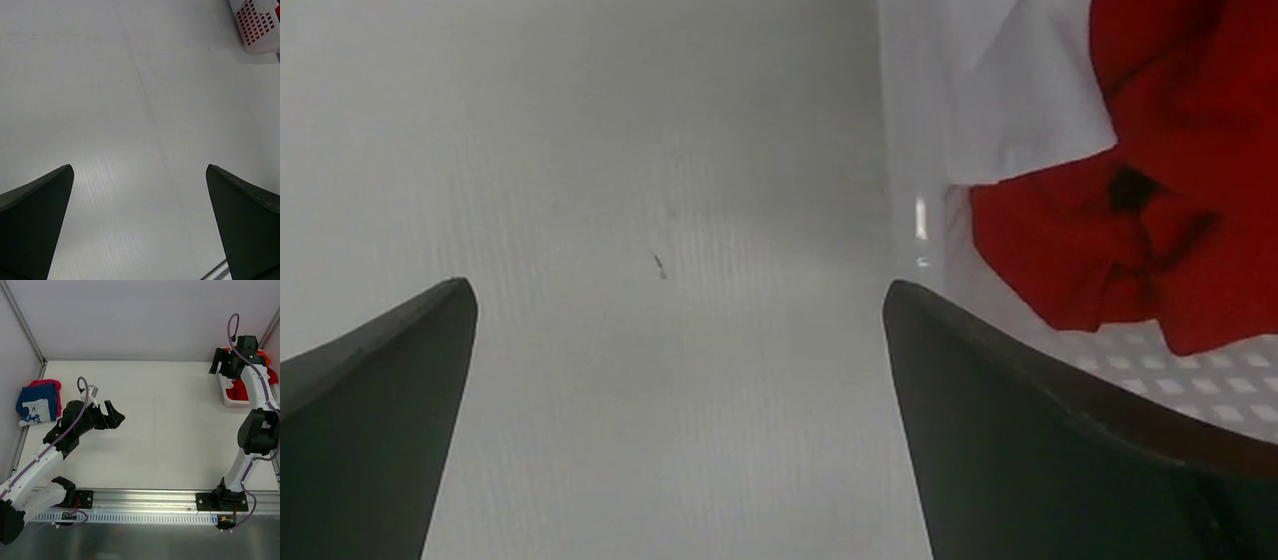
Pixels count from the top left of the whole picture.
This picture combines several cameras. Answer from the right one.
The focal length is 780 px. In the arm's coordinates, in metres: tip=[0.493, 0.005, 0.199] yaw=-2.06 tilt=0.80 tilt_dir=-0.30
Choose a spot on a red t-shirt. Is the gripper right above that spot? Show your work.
Red t-shirt: at (1203, 147)
Spot straight below the gripper: (762, 217)
Gap right in the image ≈ 0.128 m
Gap up in the image ≈ 0.031 m
Image right, in the arm's axes = (cos(yaw), sin(yaw)) = (cos(-2.06), sin(-2.06)) = (-0.470, -0.883)
Image up, in the arm's axes = (-sin(yaw), cos(yaw)) = (0.883, -0.470)
Move = gap right * image right + gap up * image up = 0.128 * (-0.470, -0.883) + 0.031 * (0.883, -0.470) = (-0.033, -0.128) m
New position = tip + move = (0.493, 0.005) + (-0.033, -0.128) = (0.460, -0.123) m
Distance to move = sqrt((-0.033)^2 + (-0.128)^2) = 0.132 m
Lined up (within 0.02 m)? 0.132 >= 0.02, so no
